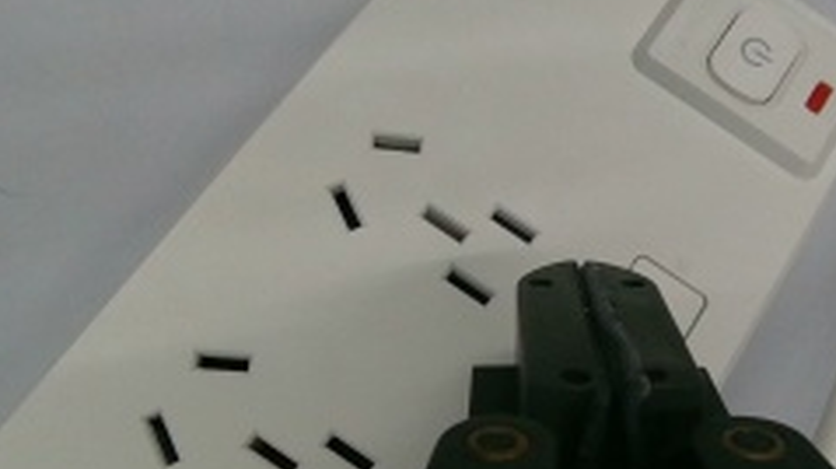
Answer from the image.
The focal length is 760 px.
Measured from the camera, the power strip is 129 millimetres away.
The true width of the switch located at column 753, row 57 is 12 millimetres.
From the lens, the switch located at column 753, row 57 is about 134 millimetres away.
